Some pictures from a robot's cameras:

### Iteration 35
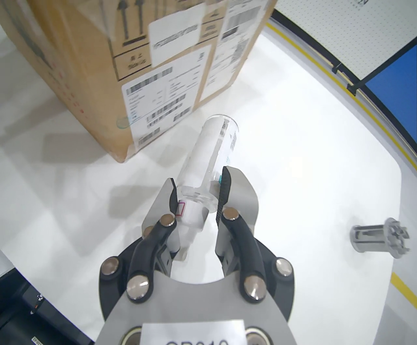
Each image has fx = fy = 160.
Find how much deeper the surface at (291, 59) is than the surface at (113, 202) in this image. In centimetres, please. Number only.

17.3


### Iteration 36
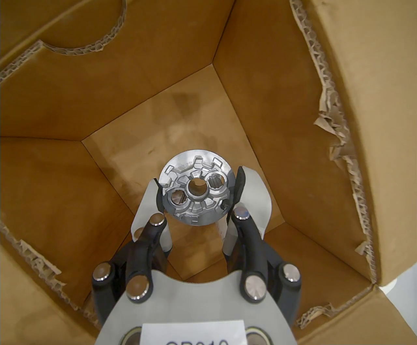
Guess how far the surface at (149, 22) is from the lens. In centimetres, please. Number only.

9.6


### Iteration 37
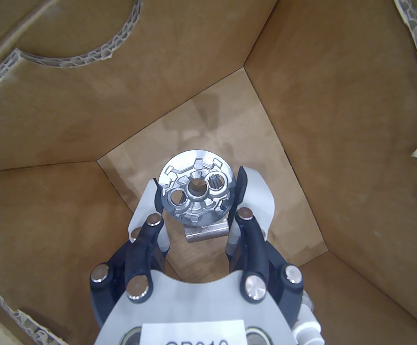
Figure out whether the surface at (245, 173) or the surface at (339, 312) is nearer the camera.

surface at (245, 173)


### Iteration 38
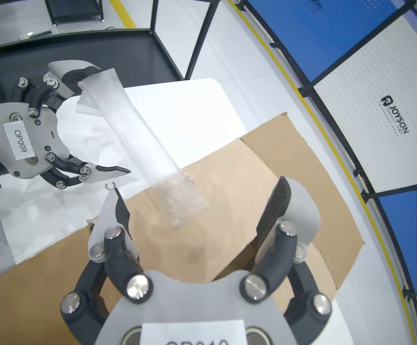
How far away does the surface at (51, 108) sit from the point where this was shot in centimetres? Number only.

19.2


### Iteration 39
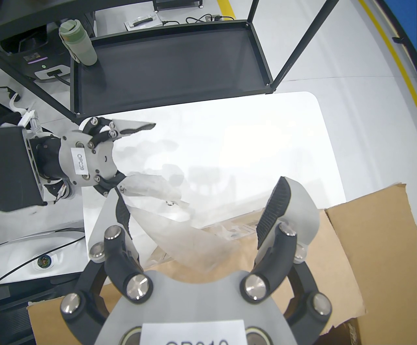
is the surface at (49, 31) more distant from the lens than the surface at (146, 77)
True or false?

True

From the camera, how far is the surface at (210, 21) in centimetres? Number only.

65.6

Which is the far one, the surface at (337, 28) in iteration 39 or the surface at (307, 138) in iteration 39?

surface at (337, 28) in iteration 39

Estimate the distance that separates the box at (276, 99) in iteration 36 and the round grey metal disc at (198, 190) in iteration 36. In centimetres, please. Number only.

11.5


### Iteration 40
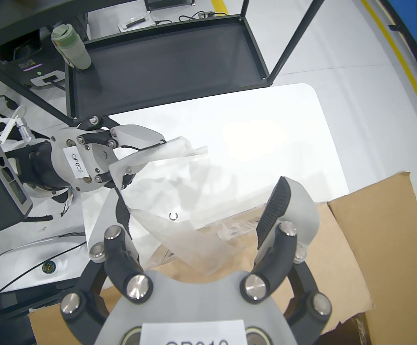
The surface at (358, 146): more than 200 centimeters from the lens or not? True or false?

False

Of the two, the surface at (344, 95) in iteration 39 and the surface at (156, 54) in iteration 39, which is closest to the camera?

surface at (156, 54) in iteration 39

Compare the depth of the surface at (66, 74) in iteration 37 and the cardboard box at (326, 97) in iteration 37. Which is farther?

cardboard box at (326, 97) in iteration 37

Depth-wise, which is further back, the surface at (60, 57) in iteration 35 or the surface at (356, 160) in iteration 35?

surface at (356, 160) in iteration 35

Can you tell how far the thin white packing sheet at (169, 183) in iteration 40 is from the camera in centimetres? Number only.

34.2

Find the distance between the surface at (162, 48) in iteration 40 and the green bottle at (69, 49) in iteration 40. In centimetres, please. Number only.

33.2

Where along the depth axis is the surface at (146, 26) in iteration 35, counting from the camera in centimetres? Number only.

8.3

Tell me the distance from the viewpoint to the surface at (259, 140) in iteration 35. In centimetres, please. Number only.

25.4

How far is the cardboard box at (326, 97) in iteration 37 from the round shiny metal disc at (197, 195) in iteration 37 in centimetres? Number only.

11.9

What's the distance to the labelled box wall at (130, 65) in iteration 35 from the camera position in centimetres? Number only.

9.8

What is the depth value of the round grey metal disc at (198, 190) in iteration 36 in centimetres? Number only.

11.0

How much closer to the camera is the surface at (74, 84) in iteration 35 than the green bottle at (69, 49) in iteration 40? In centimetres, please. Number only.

39.5

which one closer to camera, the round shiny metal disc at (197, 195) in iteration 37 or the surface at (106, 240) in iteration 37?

round shiny metal disc at (197, 195) in iteration 37

